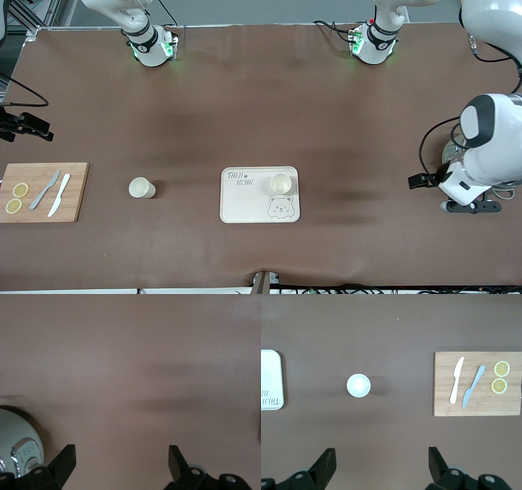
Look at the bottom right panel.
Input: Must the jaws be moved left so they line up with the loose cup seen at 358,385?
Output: Yes
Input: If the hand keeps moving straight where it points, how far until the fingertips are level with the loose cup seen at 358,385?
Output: 35.3 cm
